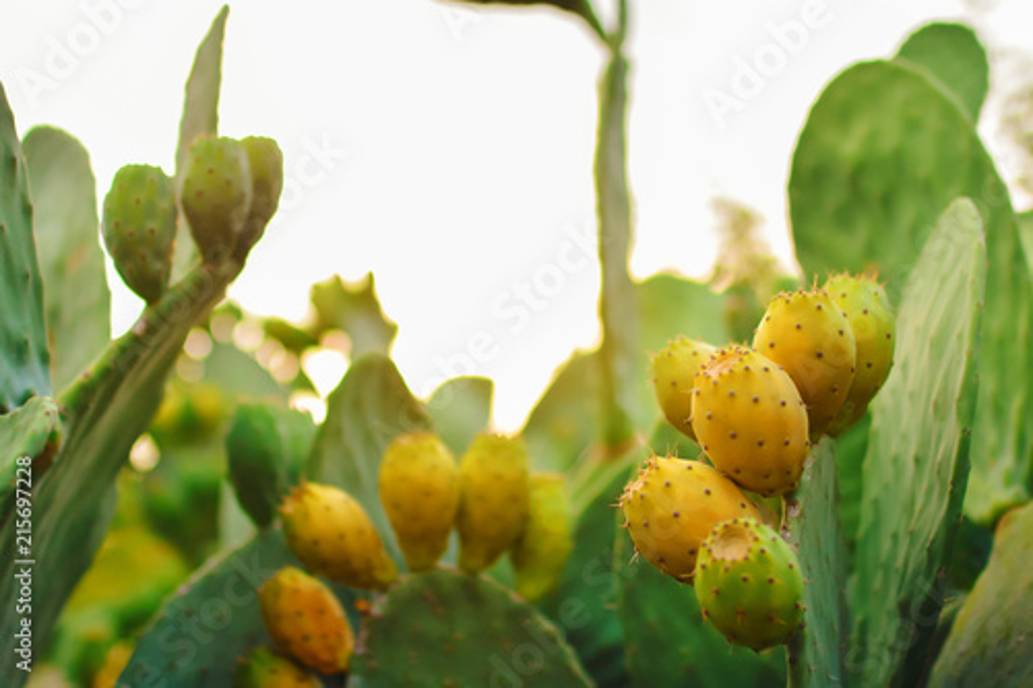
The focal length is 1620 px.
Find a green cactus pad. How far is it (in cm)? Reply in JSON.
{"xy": [918, 455], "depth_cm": 81.0}
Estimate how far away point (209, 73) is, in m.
0.899
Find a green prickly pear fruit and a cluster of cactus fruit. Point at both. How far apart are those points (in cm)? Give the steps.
Green prickly pear fruit: at (866, 339), depth ≈ 76.9 cm
Cluster of cactus fruit: at (757, 449), depth ≈ 70.2 cm
Gap across the image ≈ 7.8 cm
Depth gap = 76.9 − 70.2 = 6.7 cm
Distance = √(gap across the image² + depth gap²) = √(7.8² + 6.7²) = 10.3 cm
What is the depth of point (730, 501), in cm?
70.5
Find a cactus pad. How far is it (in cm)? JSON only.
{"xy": [461, 639], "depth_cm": 87.9}
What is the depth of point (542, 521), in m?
0.963
